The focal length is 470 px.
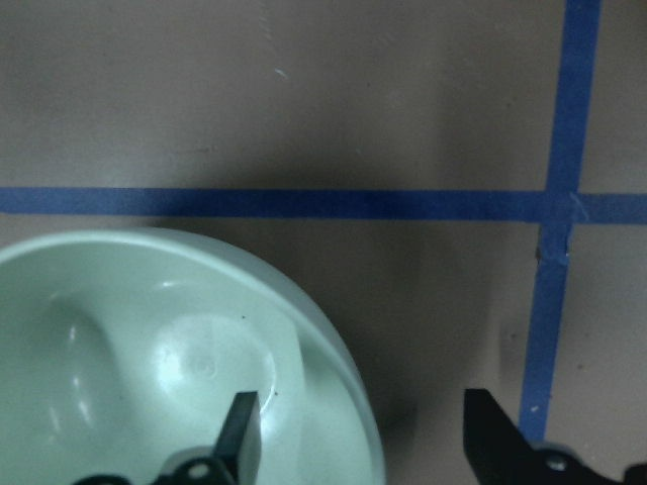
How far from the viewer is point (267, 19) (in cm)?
14.6

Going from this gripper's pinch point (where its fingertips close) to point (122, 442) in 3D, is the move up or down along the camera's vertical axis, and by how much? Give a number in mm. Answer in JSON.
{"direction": "down", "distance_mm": 19}

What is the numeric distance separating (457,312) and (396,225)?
0.04 metres

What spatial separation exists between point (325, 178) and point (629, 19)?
0.329 ft

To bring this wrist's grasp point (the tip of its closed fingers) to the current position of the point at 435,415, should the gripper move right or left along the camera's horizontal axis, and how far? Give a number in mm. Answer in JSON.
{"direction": "right", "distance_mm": 29}

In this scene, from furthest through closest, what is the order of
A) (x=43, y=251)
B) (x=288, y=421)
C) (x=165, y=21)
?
(x=288, y=421), (x=165, y=21), (x=43, y=251)

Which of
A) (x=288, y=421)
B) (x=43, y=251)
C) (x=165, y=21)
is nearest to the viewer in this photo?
(x=43, y=251)

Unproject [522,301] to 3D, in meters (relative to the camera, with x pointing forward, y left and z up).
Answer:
(0.160, -0.067, -0.020)

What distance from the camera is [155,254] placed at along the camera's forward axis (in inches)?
6.00

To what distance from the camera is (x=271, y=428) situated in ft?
0.58

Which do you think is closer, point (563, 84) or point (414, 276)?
point (563, 84)

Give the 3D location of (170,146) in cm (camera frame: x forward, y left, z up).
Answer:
(16.0, 5.3, 3.3)

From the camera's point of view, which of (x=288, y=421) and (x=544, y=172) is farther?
(x=288, y=421)

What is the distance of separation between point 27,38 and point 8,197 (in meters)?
0.06

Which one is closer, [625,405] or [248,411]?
[248,411]

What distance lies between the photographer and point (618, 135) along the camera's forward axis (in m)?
0.14

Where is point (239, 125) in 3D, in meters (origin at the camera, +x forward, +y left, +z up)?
(0.156, 0.029, 0.039)

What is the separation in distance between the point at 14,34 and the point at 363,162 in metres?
0.12

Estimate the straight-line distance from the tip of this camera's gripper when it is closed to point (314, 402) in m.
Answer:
0.02

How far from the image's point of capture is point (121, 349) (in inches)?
6.98

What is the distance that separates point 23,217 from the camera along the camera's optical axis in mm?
174

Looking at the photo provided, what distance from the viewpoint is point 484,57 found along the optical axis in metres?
0.14

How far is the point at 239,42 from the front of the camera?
0.488 ft

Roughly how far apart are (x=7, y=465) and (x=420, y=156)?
169mm

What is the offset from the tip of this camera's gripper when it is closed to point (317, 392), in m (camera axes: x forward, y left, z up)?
(0.001, 0.014, 0.006)

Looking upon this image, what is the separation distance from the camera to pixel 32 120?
16.4 centimetres

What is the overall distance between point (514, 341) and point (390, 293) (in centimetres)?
4.6
